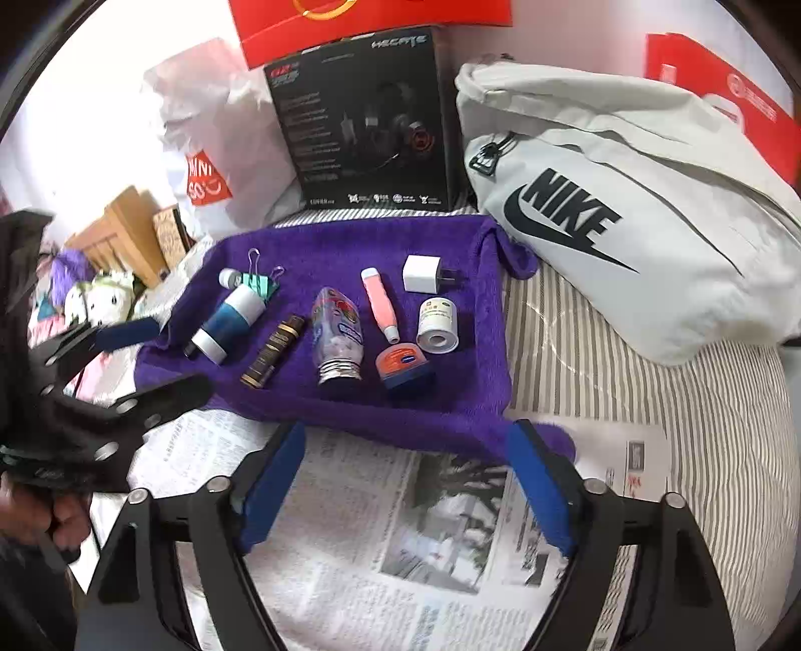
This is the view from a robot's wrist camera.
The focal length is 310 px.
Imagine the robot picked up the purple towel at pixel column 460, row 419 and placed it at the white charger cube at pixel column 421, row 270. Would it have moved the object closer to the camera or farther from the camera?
farther
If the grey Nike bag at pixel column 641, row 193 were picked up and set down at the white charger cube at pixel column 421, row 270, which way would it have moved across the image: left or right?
left
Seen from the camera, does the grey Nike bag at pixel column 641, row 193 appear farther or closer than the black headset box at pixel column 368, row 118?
closer
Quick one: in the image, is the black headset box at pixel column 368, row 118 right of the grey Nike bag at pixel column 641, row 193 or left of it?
left
